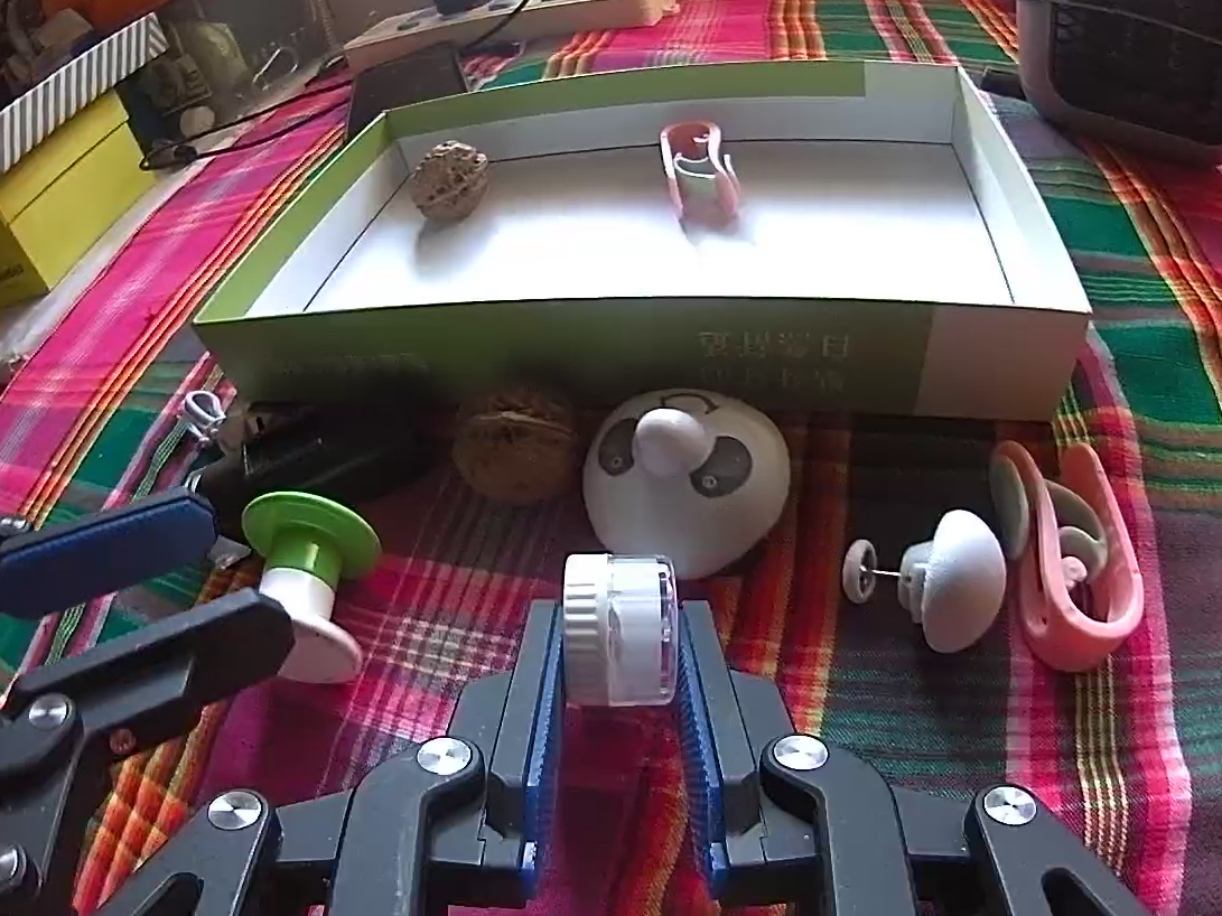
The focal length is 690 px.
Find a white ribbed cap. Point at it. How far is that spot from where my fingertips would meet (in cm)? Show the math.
Where the fingertips would meet: pixel (617, 639), depth ≈ 12.9 cm
White ribbed cap: pixel (619, 631), depth ≈ 10.6 cm
Forward = object depth - fingertip depth = 10.6 - 12.9 = -2.3 cm
Right of the fingertips ≈ 0.0 cm
Down from the fingertips ≈ -0.8 cm
Straight-line distance = sqrt(forward^2 + right^2 + down^2) = sqrt((-2.3)^2 + 0.0^2 + (-0.8)^2) = 2.4 cm
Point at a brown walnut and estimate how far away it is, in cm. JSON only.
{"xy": [449, 180], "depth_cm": 23.6}
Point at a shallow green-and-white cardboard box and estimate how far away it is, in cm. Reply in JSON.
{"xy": [640, 360], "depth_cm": 15.6}
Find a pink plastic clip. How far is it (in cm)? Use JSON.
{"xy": [698, 171], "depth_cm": 21.9}
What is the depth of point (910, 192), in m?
0.21
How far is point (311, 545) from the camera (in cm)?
13.8
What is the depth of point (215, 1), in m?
0.43
